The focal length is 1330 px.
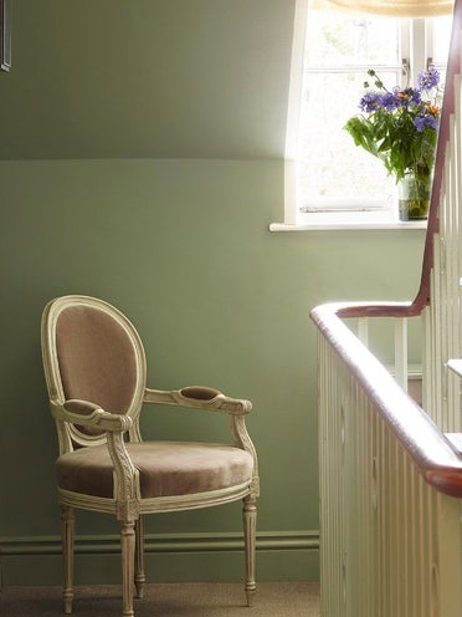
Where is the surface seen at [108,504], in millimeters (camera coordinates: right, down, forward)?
(-418, 664, 4572)

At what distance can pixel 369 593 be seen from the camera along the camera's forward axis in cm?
261

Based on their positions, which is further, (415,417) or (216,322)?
(216,322)

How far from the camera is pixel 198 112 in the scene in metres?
5.04

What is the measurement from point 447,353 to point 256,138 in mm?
1780

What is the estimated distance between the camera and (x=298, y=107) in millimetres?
5208

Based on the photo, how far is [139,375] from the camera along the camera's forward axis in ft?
16.5

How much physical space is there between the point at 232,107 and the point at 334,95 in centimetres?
74

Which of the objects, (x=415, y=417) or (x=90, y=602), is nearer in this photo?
(x=415, y=417)

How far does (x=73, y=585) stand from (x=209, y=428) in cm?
78

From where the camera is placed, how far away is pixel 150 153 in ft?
16.9

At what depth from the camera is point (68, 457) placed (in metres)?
4.69

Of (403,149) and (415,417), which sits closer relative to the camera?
(415,417)

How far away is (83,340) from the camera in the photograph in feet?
16.3

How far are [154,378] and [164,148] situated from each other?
2.95 ft

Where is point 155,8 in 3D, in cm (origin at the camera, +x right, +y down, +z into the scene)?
(-27, -108, 473)

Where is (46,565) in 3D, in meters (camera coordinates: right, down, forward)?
(-0.71, 0.98, 5.16)

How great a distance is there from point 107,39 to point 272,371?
1.44 metres

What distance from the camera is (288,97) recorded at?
16.6ft

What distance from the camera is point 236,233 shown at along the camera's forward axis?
5209mm

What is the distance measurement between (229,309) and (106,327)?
51cm
